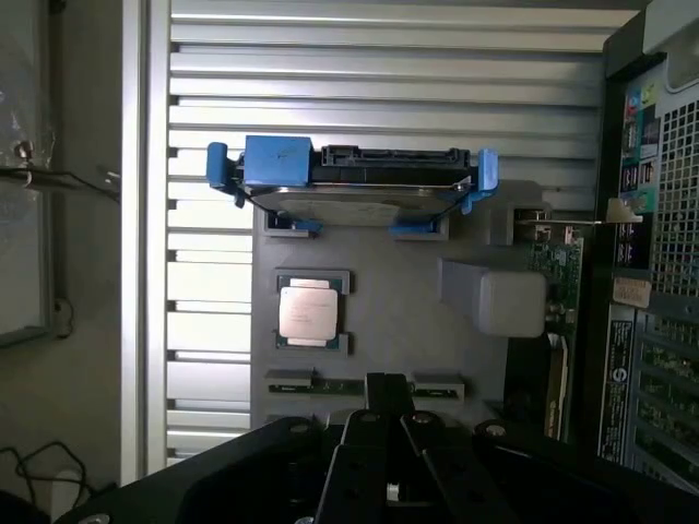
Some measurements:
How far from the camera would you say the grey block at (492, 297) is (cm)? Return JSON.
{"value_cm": 18.9}
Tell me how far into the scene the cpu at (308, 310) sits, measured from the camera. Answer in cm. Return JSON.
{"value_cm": 31.7}
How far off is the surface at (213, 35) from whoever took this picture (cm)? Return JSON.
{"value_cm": 32.8}
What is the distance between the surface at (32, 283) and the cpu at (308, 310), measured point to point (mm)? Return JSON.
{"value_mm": 1069}
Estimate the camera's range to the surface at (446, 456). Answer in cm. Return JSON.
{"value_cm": 8.7}
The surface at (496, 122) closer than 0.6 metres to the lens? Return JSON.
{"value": true}
